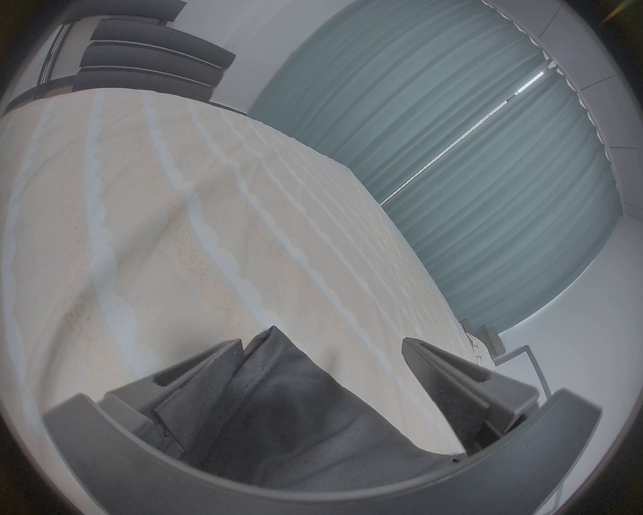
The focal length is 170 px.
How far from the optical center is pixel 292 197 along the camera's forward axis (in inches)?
10.00

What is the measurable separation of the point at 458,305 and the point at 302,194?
5.404 ft

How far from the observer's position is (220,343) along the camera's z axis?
85 millimetres

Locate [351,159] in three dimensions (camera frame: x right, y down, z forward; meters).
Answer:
(0.236, -0.770, 1.248)

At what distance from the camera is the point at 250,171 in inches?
8.39

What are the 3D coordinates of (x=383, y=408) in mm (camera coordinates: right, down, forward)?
(64, 153, 136)

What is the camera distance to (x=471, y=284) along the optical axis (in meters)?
1.141

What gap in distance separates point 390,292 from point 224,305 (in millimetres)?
286

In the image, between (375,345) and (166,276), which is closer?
(166,276)

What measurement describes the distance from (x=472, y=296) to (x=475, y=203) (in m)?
0.774

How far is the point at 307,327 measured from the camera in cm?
13.8

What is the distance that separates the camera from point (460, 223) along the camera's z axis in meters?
1.047

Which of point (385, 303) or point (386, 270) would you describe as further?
point (386, 270)

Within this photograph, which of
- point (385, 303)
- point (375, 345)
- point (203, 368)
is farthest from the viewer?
point (385, 303)

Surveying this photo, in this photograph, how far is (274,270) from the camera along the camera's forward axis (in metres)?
0.150

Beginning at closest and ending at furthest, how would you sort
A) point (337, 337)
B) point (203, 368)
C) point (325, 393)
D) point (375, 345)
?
1. point (203, 368)
2. point (325, 393)
3. point (337, 337)
4. point (375, 345)

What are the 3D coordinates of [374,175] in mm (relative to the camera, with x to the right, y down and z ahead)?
(405, -619, 1212)

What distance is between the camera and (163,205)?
101 millimetres

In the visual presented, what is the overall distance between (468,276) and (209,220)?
1.637 m

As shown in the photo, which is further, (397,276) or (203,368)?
(397,276)

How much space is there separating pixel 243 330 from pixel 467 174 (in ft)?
4.897

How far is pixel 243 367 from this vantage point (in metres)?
0.082

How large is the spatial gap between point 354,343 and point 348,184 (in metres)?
0.641
